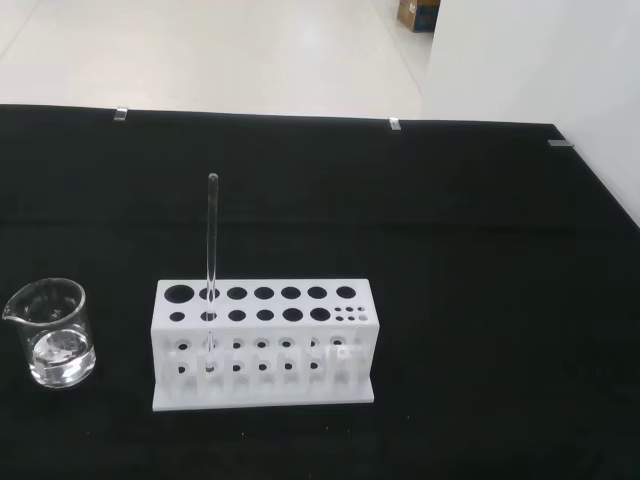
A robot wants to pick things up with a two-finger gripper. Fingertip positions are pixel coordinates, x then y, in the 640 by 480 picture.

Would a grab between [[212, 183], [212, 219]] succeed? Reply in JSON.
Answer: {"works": true}

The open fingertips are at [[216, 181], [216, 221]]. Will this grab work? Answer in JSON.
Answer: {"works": true}

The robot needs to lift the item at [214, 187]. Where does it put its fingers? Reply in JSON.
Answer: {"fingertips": [[195, 220], [215, 167]]}

